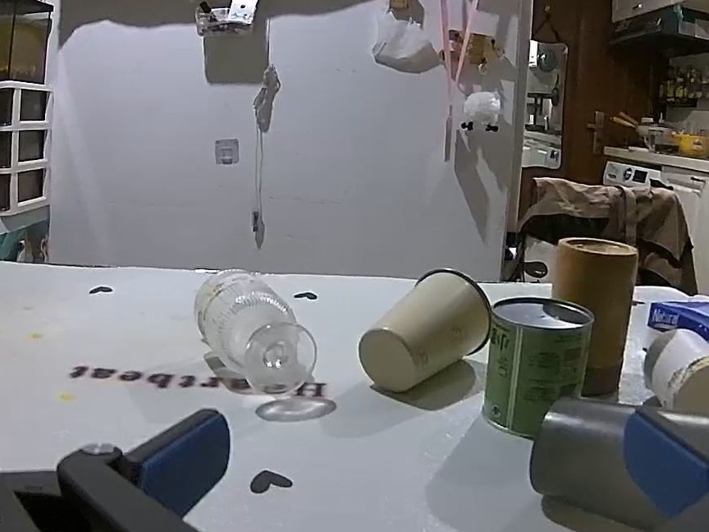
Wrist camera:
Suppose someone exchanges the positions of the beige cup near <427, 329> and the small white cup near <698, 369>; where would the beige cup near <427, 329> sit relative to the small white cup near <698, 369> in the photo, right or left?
right
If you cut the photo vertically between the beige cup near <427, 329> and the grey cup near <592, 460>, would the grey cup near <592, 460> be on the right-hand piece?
yes
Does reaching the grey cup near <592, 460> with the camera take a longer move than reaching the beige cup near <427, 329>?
no
